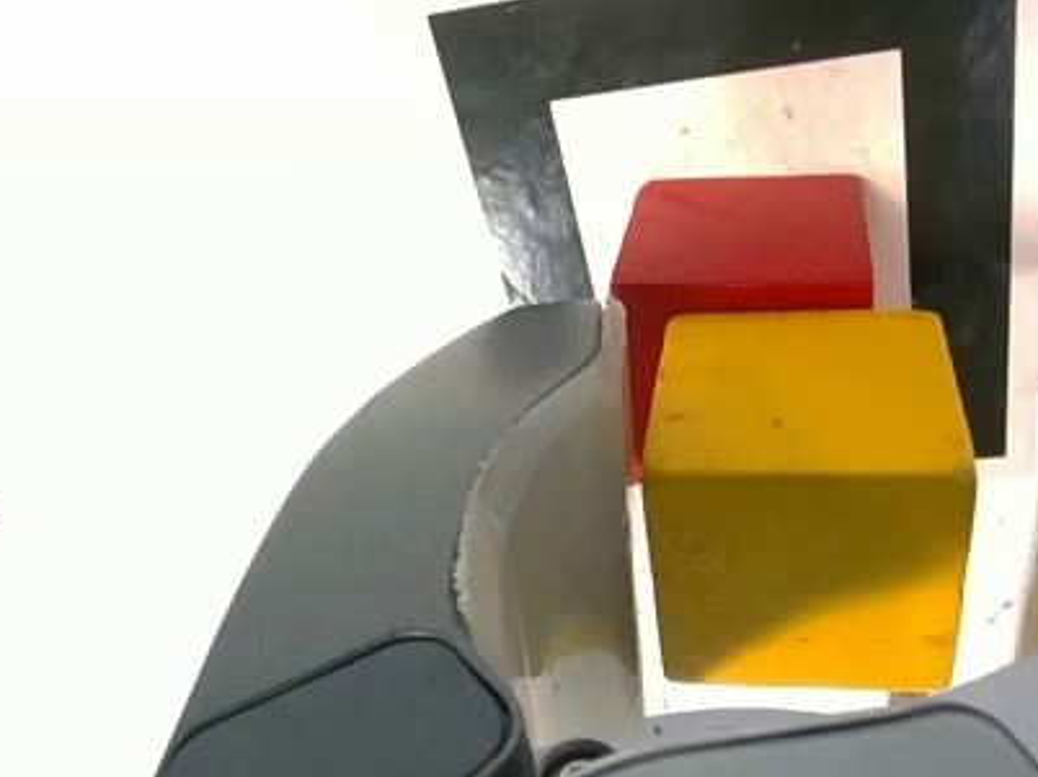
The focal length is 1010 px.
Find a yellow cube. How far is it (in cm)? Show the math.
Pixel: (809, 499)
Edge pixels: (644, 500), (974, 500)
Span in pixels = 974 - 644 = 330 px
True span ≈ 3.7 cm
Distance from the camera = focal length * true span / span in pixels = 1010 * 3.7 / 330 = 11.3 cm
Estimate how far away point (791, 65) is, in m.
0.17
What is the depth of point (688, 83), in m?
0.17
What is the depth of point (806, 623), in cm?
12.4
